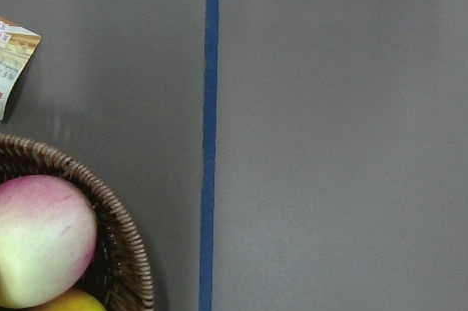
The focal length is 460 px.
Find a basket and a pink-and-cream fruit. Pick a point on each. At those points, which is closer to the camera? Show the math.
Basket: pixel (117, 277), depth ≈ 34.5 cm
Pink-and-cream fruit: pixel (37, 219), depth ≈ 28.3 cm
Comparison: 28.3 < 34.5
Answer: pink-and-cream fruit
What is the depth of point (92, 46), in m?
0.355
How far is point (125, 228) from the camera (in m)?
0.312
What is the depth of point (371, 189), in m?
0.345
